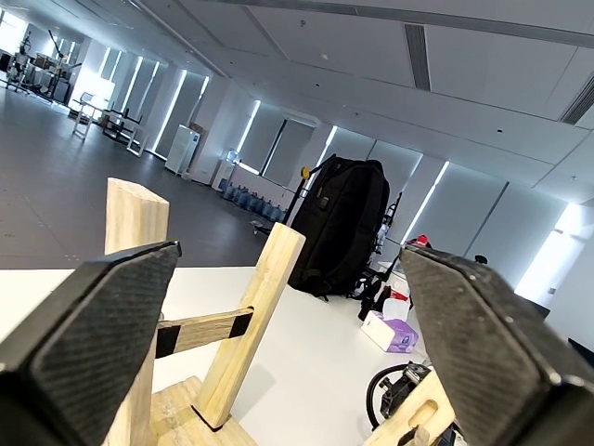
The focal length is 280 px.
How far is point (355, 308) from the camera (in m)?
0.99
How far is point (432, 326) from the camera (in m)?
0.07
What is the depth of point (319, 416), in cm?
40.4
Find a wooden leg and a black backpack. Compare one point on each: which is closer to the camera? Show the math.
Wooden leg: pixel (224, 380), depth: about 28.0 cm
Black backpack: pixel (339, 216), depth: about 84.1 cm
Depths: 28.0 < 84.1
Closer to the camera: wooden leg
